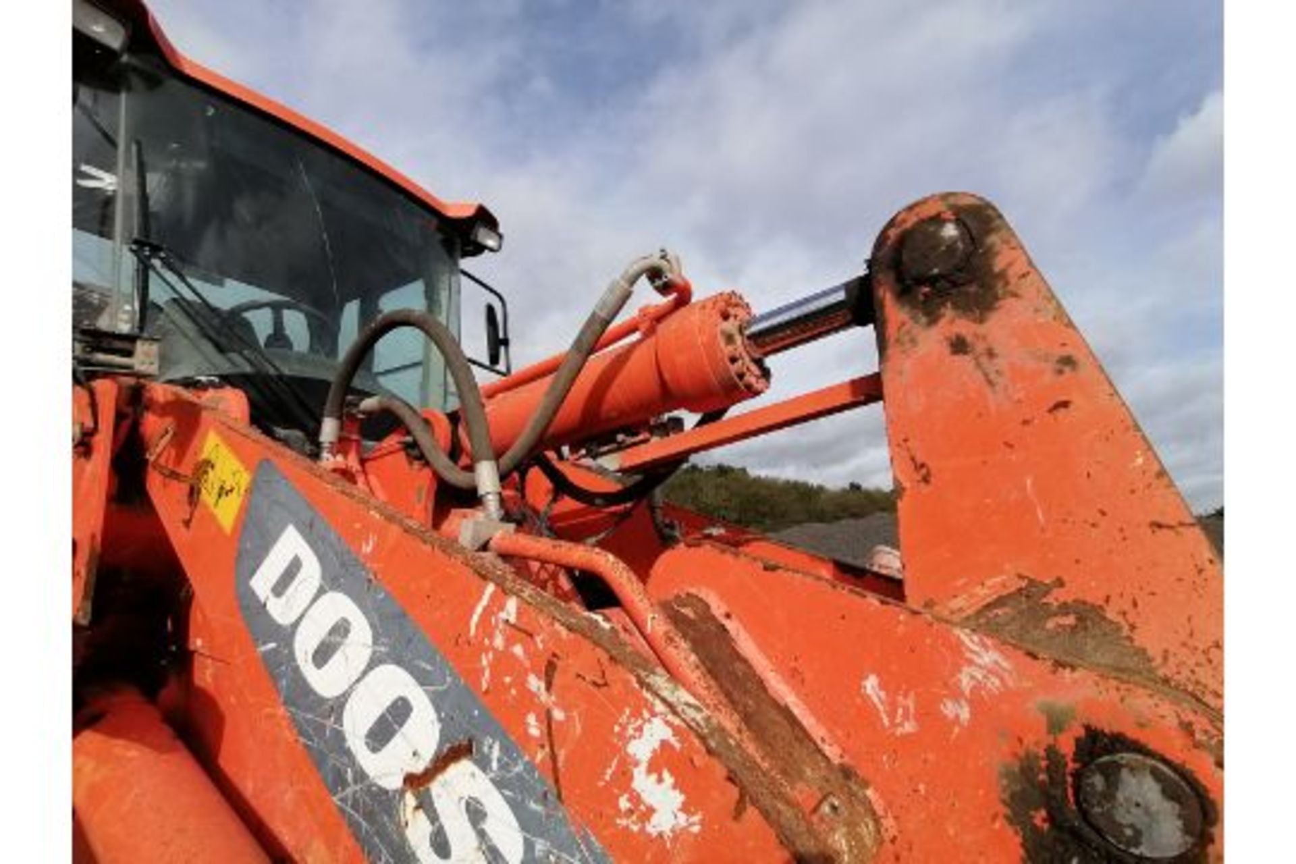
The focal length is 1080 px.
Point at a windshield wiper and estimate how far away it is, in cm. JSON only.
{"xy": [166, 258], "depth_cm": 292.4}
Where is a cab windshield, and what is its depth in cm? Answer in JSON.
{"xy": [246, 242], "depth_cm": 312.1}
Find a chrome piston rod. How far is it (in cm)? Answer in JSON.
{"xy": [813, 318], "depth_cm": 213.1}
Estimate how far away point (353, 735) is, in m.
1.636
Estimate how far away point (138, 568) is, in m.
2.399
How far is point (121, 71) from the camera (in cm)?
295.2
